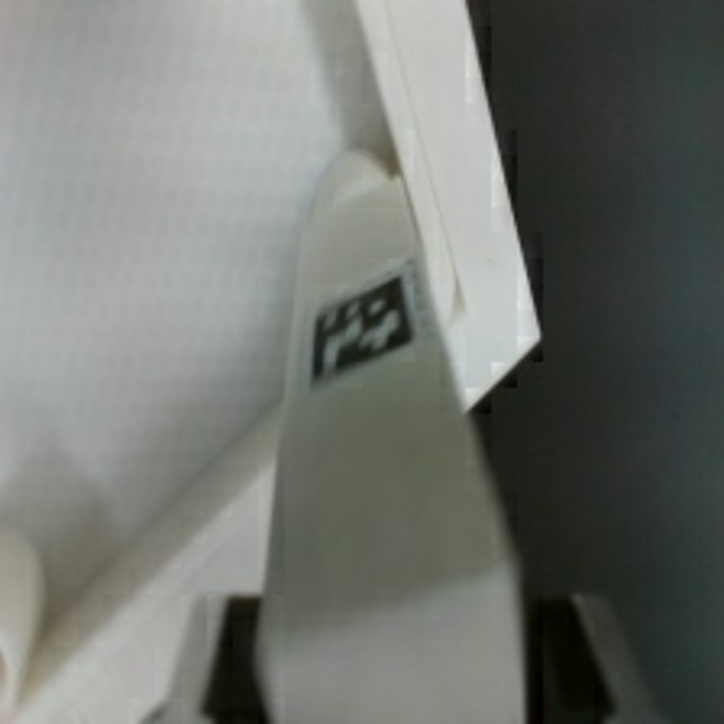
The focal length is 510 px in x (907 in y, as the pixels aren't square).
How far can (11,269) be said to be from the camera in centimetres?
18.0

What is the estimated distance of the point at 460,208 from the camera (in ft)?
0.54

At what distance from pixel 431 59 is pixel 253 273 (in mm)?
79

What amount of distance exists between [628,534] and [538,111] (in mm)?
127

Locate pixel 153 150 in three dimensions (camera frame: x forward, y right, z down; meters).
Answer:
(0.176, -0.074, -0.040)

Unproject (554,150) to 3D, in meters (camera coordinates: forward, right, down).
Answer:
(0.194, 0.071, -0.044)

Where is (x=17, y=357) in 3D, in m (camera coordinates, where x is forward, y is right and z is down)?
(0.188, -0.128, 0.000)

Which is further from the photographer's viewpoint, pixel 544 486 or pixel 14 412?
pixel 544 486

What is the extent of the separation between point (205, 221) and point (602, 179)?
0.494 ft

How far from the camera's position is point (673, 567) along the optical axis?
25.1cm

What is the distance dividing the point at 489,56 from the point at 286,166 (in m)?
0.08

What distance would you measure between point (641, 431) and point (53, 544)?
252mm

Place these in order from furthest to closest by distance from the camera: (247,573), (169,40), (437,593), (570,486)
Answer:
(570,486), (247,573), (169,40), (437,593)

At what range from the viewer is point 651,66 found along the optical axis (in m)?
0.19

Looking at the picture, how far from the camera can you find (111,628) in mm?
191

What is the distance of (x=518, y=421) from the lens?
0.22 m

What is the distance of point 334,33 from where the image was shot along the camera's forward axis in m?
0.17

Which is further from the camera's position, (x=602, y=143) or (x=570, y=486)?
(x=570, y=486)

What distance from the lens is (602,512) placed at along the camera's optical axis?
238mm

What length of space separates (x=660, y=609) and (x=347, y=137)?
207 mm

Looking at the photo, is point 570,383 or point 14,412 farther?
point 570,383

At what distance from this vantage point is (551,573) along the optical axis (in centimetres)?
24.3

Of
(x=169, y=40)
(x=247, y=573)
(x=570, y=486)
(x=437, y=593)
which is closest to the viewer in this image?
(x=437, y=593)
